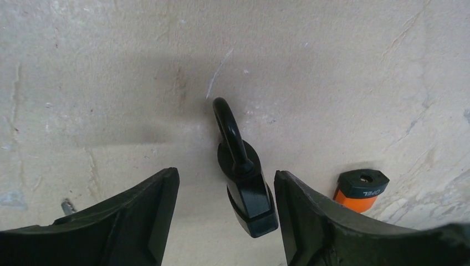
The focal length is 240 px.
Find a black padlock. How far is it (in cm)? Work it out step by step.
Pixel: (249, 191)
Edge pixels: (215, 99), (264, 234)
Apparent size = √((264 − 215)² + (234 − 99)²) = 144 px
True size ≈ 9.1 cm
Distance from the camera = focal length × true size / apparent size = 240 × 9.1 / 144 = 15.2 cm
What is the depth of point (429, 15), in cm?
17.8
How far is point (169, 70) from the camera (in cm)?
14.6
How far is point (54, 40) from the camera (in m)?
0.123
